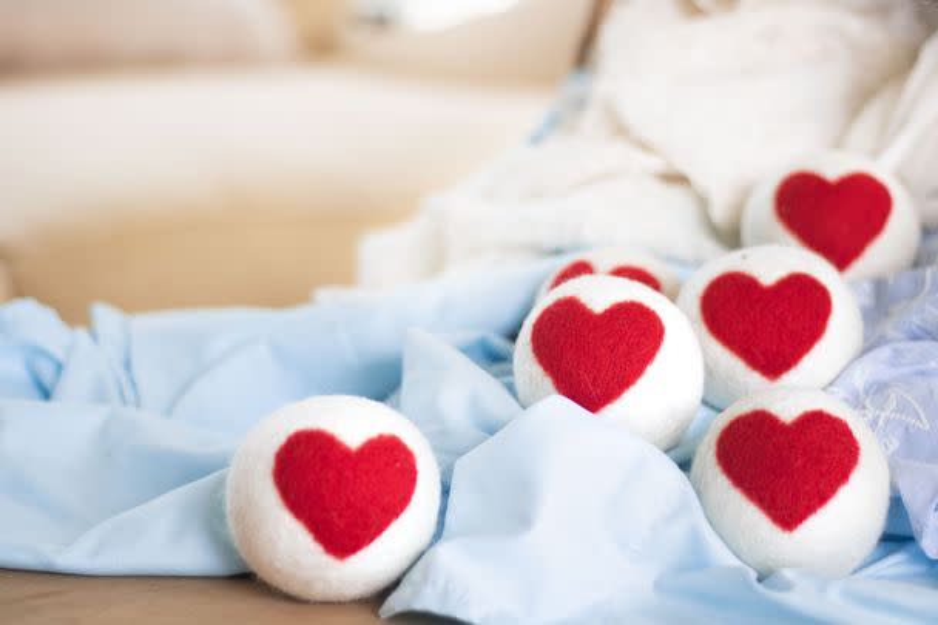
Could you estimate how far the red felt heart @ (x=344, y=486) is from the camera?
49.5 centimetres
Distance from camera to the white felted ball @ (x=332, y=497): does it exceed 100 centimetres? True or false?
False
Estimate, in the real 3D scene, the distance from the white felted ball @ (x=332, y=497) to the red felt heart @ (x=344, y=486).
0.5 centimetres
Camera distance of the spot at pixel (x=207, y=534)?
54.7 centimetres
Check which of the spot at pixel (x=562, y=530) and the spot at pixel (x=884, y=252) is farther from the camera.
The spot at pixel (x=884, y=252)
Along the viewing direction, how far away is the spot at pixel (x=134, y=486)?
60.3 centimetres
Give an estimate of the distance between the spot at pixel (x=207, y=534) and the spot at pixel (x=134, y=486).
6.9 centimetres
